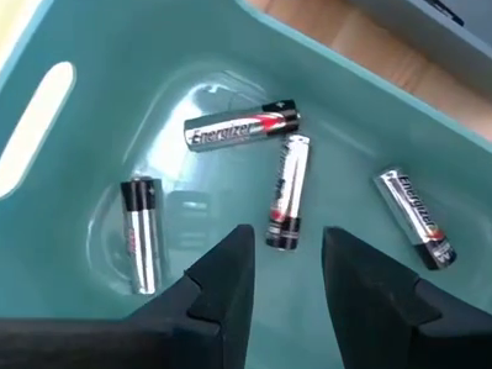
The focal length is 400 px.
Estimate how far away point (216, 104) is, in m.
0.178
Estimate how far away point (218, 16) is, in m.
0.137
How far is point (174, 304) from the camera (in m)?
0.064
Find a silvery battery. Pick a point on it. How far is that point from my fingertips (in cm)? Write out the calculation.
Where the fingertips would meet: at (291, 247), depth ≈ 11.0 cm
Silvery battery: at (139, 190), depth ≈ 17.0 cm
Forward = object depth - fingertip depth = 17.0 - 11.0 = 6.0 cm
Right of the fingertips ≈ -5.9 cm
Down from the fingertips ≈ -1.4 cm
Straight-line distance = √(forward² + right² + down²) = √(6.0² + (-5.9)² + (-1.4)²) = 8.5 cm
